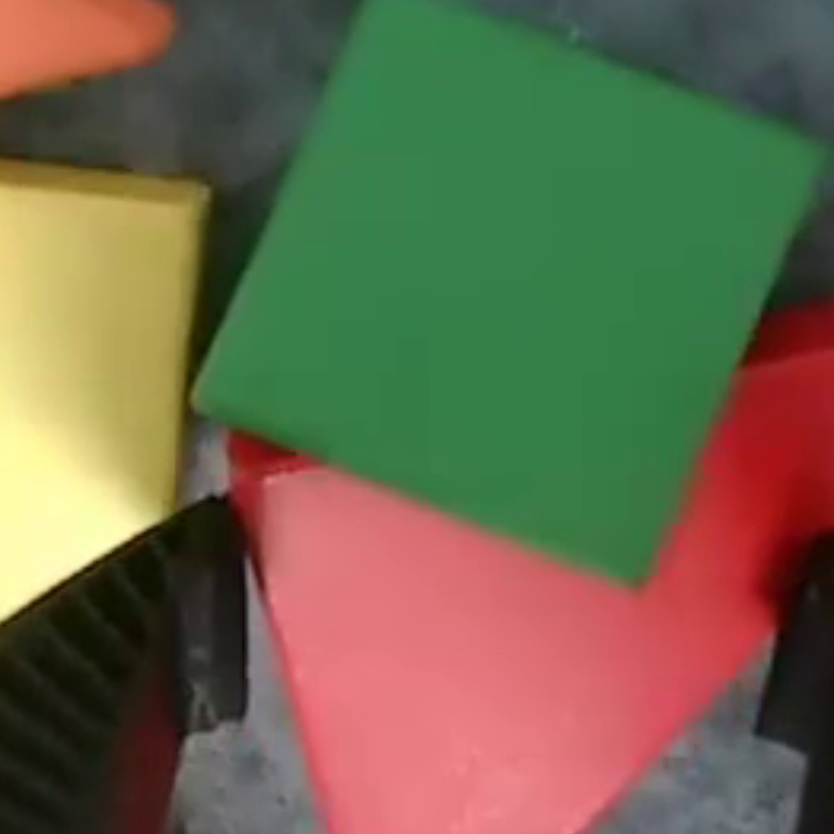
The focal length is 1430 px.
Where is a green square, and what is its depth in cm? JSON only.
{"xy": [494, 313], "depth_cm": 11.2}
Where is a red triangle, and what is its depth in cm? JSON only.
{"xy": [488, 689], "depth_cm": 13.3}
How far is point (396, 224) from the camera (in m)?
0.112
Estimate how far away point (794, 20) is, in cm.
10.8
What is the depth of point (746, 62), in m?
0.110
